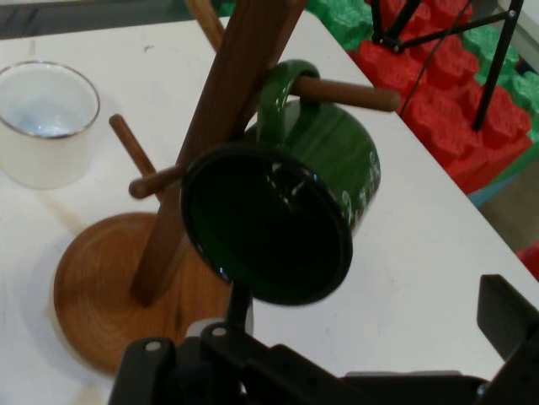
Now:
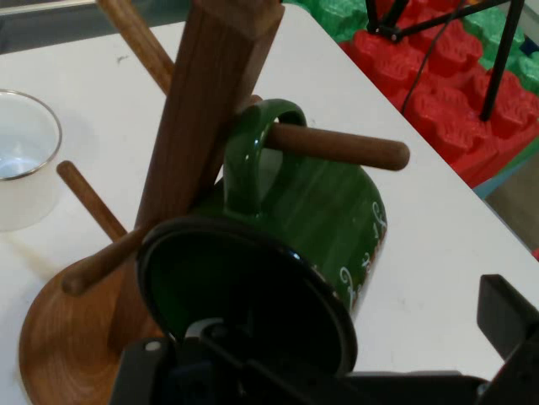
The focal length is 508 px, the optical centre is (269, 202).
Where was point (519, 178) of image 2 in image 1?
[510, 195]
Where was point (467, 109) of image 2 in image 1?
[461, 119]
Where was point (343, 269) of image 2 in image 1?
[344, 192]
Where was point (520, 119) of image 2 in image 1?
[509, 132]
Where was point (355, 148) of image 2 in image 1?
[361, 94]
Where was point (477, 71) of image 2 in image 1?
[472, 85]
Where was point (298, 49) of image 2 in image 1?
[308, 52]
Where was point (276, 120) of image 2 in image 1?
[299, 76]
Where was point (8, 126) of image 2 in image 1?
[49, 96]
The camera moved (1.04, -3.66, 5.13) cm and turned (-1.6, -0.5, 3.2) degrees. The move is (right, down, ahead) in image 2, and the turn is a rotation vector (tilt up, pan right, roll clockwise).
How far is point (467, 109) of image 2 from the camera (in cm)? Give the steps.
Match in image 1: (461, 119)
Lens distortion: small
Without the rotation = (461, 119) rotated by (1.6, 0.5, -3.2) degrees = (462, 93)
Disparity in y = 93 - 109 = -16 px
Pixels from centre = 93 - 202 = -109 px
Depth = (focal length * move down - pixels from centre * move ahead) / disparity = (508 * (-3.66) - (-109) * 5.13) / (-16) = (-1859.28 - (-559.17)) / (-16) = -1300.11 / (-16) = 81.3 cm
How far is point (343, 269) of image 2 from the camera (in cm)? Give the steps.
Match in image 1: (344, 192)
Lens distortion: small
Without the rotation = (344, 192) rotated by (1.6, 0.5, -3.2) degrees = (348, 173)
Disparity in y = 173 - 269 = -96 px
Pixels from centre = 173 - 202 = -29 px
Depth = (focal length * move down - pixels from centre * move ahead) / disparity = (508 * (-3.66) - (-29) * 5.13) / (-96) = (-1859.28 - (-148.77)) / (-96) = -1710.51 / (-96) = 17.8 cm
